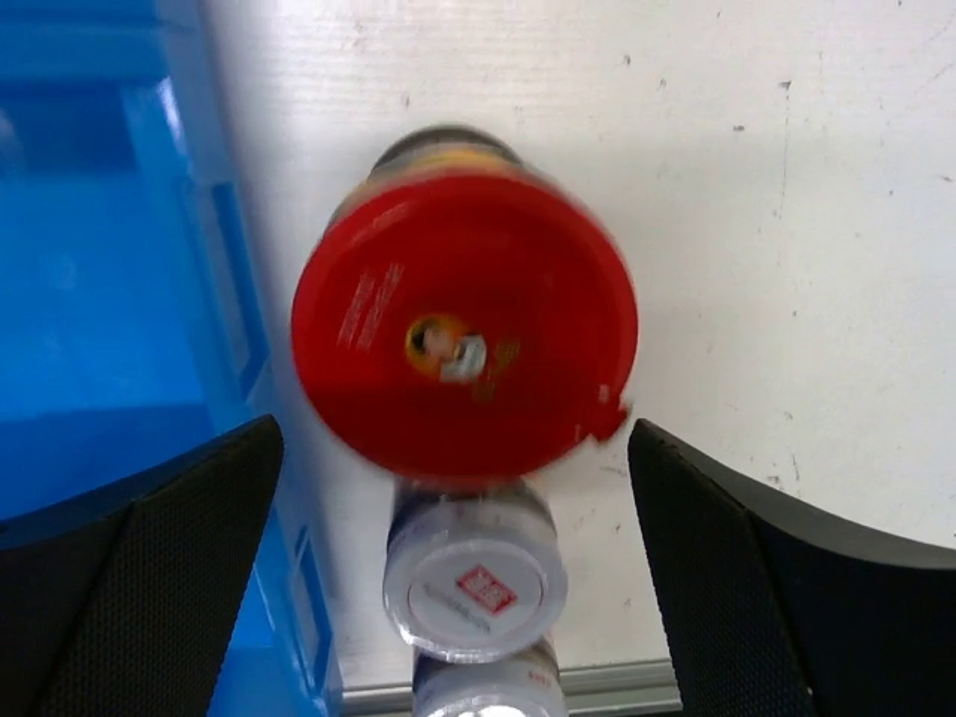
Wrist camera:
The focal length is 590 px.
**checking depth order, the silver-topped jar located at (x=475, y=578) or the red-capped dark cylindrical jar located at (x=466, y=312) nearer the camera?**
red-capped dark cylindrical jar

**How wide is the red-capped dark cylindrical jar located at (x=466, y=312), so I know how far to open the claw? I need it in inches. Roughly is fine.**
3

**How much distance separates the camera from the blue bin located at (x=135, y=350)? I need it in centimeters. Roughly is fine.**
24

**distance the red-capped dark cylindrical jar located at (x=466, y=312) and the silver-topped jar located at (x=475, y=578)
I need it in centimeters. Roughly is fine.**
11

